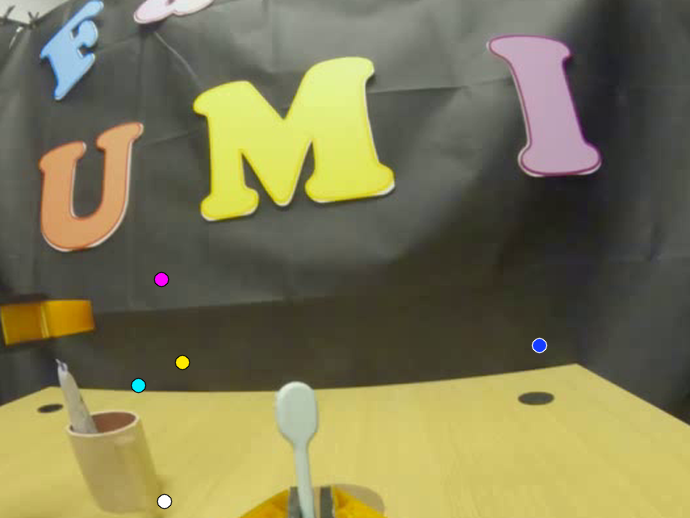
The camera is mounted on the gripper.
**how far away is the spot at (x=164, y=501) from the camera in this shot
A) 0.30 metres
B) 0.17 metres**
A) 0.30 metres

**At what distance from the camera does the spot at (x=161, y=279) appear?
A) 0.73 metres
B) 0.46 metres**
A) 0.73 metres

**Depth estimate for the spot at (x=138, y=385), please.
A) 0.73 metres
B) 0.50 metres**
A) 0.73 metres

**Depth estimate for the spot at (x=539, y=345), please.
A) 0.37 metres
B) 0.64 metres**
B) 0.64 metres

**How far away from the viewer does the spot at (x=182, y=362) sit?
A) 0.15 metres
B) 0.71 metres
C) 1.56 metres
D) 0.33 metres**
B) 0.71 metres

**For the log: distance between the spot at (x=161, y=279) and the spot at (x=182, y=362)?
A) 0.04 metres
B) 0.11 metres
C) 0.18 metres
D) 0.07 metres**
C) 0.18 metres

